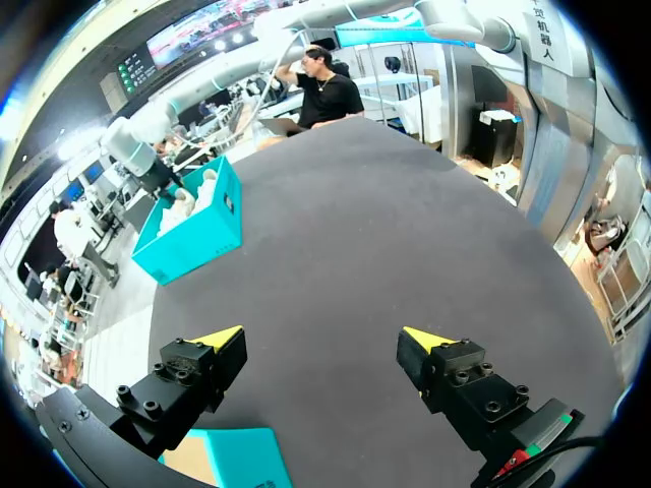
A string stretched from the surface at (398, 255) to the surface at (236, 294) would measure 33 cm.
A string stretched from the surface at (412, 326) to the surface at (290, 412) would measure 22 cm.
Along the camera's viewing axis, the surface at (398, 255) is 38 cm out.
